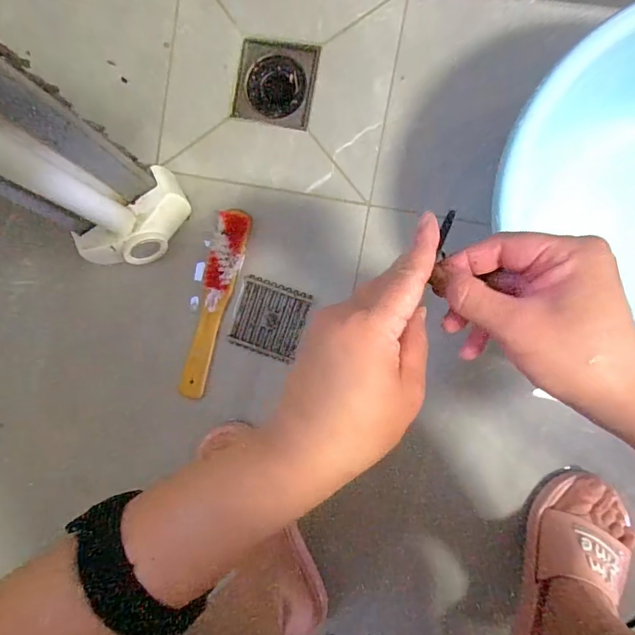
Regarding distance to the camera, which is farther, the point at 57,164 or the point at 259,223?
the point at 259,223

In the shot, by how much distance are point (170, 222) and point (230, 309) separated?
0.408 ft

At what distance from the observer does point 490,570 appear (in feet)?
1.692

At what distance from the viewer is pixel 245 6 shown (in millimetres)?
507

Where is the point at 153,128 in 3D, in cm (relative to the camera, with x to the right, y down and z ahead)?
(-20.4, -23.5, 52.6)

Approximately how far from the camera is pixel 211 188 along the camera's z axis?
0.522 meters

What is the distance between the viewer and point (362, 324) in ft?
0.648

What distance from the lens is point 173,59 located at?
51.9 centimetres

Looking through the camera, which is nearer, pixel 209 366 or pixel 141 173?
pixel 141 173

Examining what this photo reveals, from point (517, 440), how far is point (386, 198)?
0.336 metres

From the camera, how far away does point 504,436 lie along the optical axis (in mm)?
518

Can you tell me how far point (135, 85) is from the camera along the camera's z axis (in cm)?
52.3

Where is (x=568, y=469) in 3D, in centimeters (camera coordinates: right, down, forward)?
(29.3, 17.7, 49.3)

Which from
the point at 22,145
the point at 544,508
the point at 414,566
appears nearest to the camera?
the point at 22,145

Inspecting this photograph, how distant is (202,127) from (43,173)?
0.698 feet

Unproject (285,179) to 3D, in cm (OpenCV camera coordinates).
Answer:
(-4.0, -17.0, 52.0)

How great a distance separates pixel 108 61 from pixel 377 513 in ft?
2.191

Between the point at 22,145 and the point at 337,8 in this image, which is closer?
the point at 22,145

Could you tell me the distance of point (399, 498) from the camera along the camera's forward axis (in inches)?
21.79

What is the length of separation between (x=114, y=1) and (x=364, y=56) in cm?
30.6

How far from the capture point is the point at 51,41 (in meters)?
0.517

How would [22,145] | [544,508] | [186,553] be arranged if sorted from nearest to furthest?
[186,553] < [22,145] < [544,508]

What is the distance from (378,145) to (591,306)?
36.6 cm
